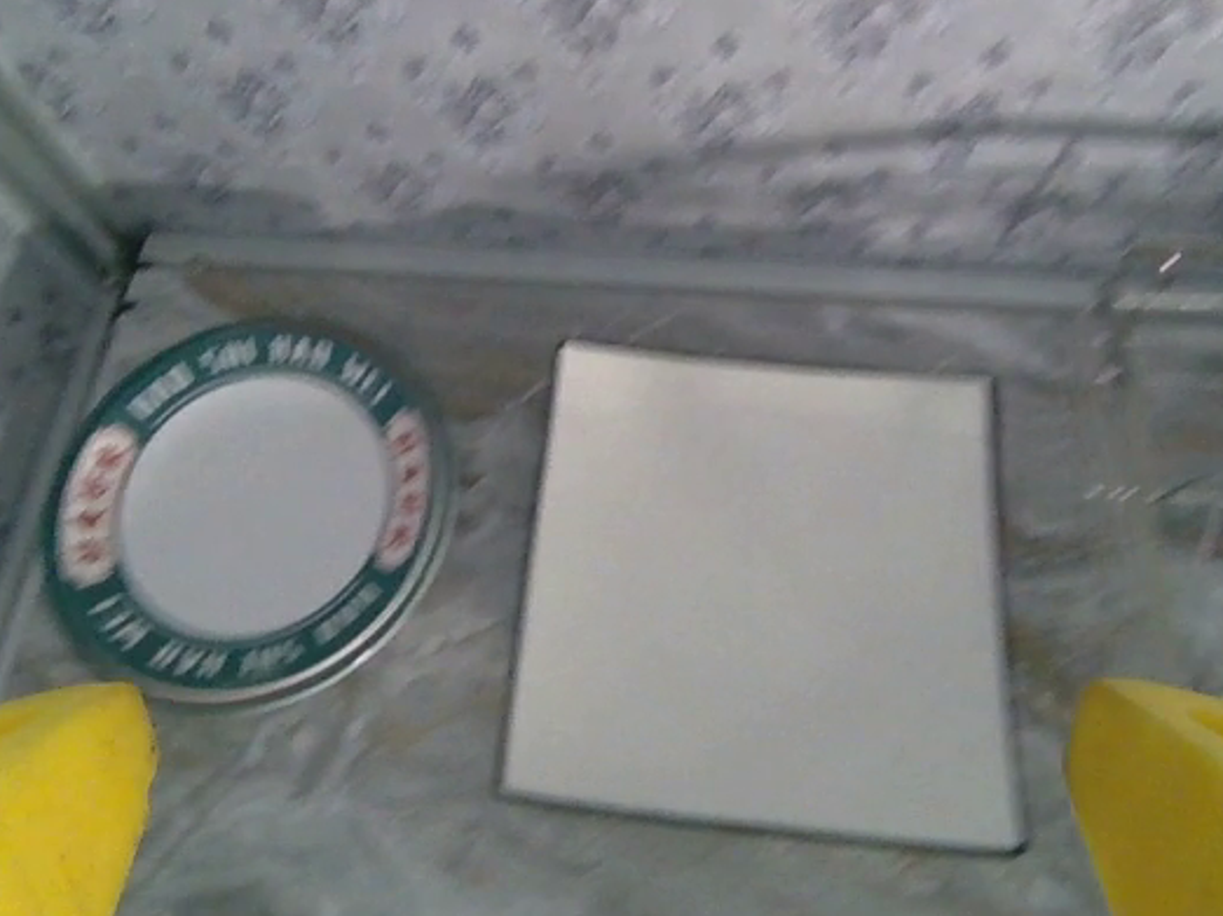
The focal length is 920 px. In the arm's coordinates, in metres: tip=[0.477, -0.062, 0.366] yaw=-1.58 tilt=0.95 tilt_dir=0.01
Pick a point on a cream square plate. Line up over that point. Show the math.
Cream square plate: pixel (762, 645)
Spot straight below the gripper: (626, 850)
Offset right in the image ≈ 0.064 m
Offset up in the image ≈ 0.087 m
Image right, in the arm's axes = (cos(yaw), sin(yaw)) = (cos(-1.58), sin(-1.58)) = (-0.009, -1.000)
Image up, in the arm's axes = (-sin(yaw), cos(yaw)) = (1.000, -0.009)
Move = offset right * image right + offset up * image up = 0.064 * (-0.009, -1.000) + 0.087 * (1.000, -0.009) = (0.086, -0.065) m
Target = tip + move = (0.477, -0.062) + (0.086, -0.065) = (0.563, -0.127) m
Distance to move = sqrt(0.086^2 + (-0.065)^2) = 0.108 m
Lined up before the move (within 0.02 m)? 0.108 >= 0.02, so no
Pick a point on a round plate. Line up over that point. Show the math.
Round plate: pixel (247, 521)
Spot straight below the gripper: (626, 850)
Offset right in the image ≈ -0.180 m
Offset up in the image ≈ 0.139 m
Image right, in the arm's axes = (cos(yaw), sin(yaw)) = (cos(-1.58), sin(-1.58)) = (-0.009, -1.000)
Image up, in the arm's axes = (-sin(yaw), cos(yaw)) = (1.000, -0.009)
Move = offset right * image right + offset up * image up = -0.180 * (-0.009, -1.000) + 0.139 * (1.000, -0.009) = (0.141, 0.179) m
Target = tip + move = (0.477, -0.062) + (0.141, 0.179) = (0.618, 0.117) m
Distance to move = sqrt(0.141^2 + 0.179^2) = 0.228 m
Lined up before the move (within 0.02 m)? 0.228 >= 0.02, so no
